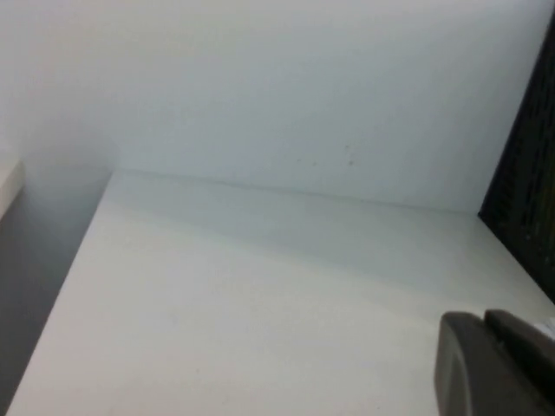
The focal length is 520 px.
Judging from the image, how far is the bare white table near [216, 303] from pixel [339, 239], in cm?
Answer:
18.6
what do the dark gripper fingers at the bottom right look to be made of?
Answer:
They look like dark plastic or rubber.
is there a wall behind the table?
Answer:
yes, a pale one
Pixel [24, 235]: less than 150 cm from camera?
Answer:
Yes
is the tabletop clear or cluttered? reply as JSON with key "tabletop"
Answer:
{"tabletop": "clear"}
